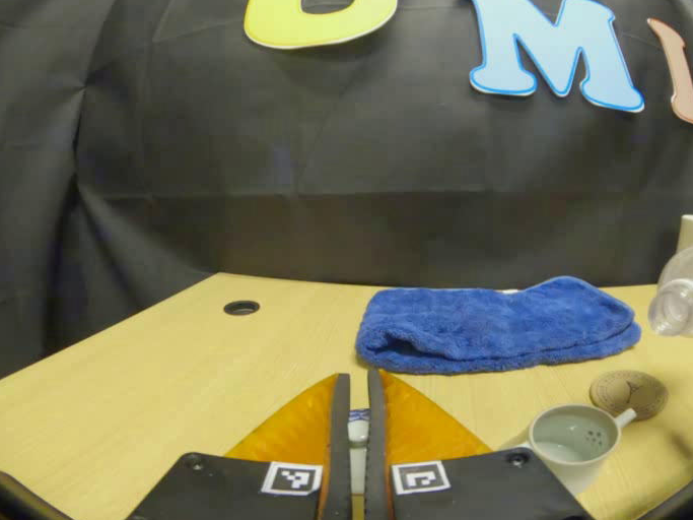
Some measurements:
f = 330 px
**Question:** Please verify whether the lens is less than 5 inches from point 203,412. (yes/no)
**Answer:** no

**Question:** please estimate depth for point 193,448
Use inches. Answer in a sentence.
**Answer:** Measured from the camera, point 193,448 is 7.6 inches away.

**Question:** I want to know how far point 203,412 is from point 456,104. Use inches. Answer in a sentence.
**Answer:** Point 203,412 and point 456,104 are 23.6 inches apart.

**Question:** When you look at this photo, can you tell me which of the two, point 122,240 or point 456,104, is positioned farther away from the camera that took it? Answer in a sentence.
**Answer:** Of point 122,240 and point 456,104, the more distant from the viewpoint is point 122,240.

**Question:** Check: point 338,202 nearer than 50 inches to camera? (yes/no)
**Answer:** yes

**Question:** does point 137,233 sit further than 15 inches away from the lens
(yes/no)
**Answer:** yes

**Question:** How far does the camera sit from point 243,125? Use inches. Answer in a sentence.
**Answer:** The camera sees point 243,125 at a depth of 21.1 inches.

